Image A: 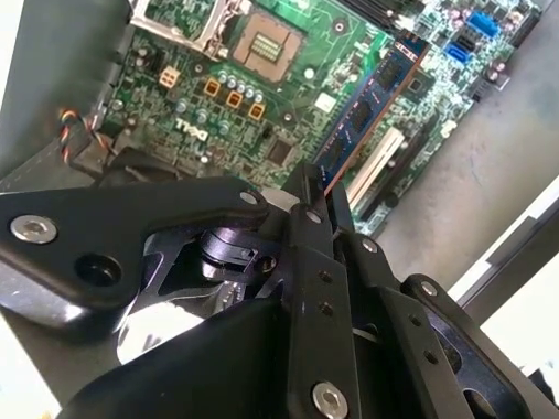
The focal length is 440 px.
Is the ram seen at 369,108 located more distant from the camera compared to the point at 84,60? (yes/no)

No

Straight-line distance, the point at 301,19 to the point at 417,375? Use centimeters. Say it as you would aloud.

Twenty-eight centimetres

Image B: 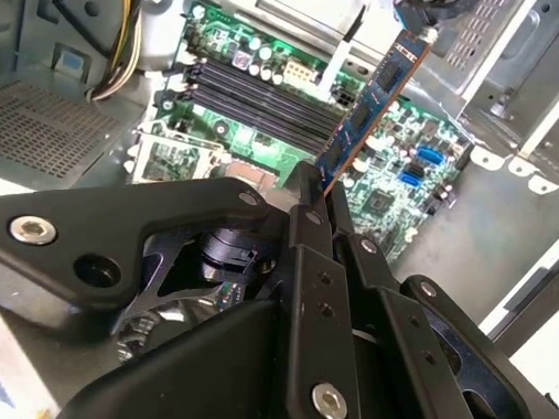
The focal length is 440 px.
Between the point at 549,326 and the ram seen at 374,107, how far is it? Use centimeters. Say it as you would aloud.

Eighteen centimetres

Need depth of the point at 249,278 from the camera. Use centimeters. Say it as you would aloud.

Eleven centimetres

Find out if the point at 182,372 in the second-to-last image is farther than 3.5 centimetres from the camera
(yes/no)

Yes

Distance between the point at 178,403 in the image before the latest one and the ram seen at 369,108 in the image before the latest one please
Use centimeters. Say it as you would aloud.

Eleven centimetres

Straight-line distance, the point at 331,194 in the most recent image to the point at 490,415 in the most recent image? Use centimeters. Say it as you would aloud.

Eight centimetres

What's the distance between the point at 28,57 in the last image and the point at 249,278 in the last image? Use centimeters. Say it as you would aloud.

Thirty-one centimetres

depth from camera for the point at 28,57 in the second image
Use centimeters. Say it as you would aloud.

Thirty-three centimetres

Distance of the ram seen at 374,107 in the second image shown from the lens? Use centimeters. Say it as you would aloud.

Fourteen centimetres

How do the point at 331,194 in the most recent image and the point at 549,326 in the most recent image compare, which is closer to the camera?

The point at 331,194 in the most recent image

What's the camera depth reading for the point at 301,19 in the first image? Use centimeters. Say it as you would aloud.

Thirty centimetres

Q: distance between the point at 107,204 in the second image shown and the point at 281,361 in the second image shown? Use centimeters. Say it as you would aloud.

Four centimetres

